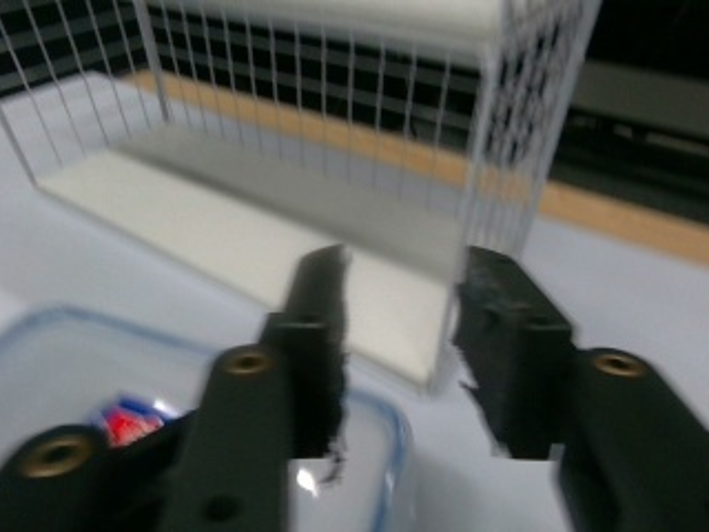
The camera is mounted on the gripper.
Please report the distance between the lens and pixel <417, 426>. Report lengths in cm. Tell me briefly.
About 26.3 cm from the camera.
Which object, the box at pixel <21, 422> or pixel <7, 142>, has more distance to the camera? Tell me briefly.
My answer is pixel <7, 142>.
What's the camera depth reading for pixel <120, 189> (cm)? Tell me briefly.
41.9 cm or so.
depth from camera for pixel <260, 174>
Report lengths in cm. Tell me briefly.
I'd estimate 44.2 cm.
